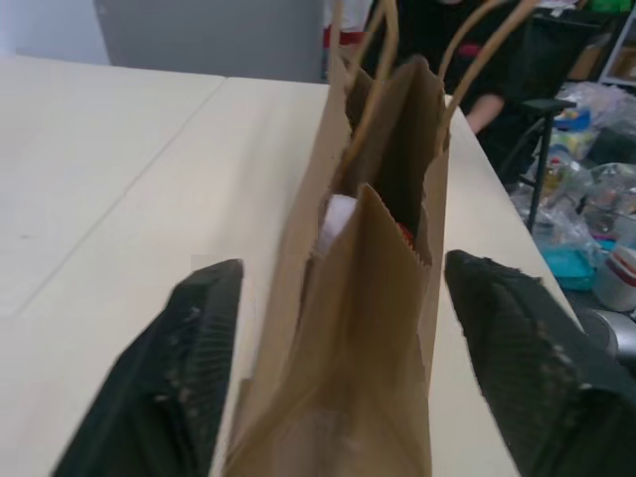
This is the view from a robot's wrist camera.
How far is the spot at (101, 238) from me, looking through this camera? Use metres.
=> 0.311 metres
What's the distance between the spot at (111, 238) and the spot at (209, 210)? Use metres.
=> 0.082 metres
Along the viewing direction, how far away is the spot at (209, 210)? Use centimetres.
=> 34.9 centimetres
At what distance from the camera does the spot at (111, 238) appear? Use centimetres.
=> 31.2 centimetres
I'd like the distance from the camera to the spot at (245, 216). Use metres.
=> 0.345 metres
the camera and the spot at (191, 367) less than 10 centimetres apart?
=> yep
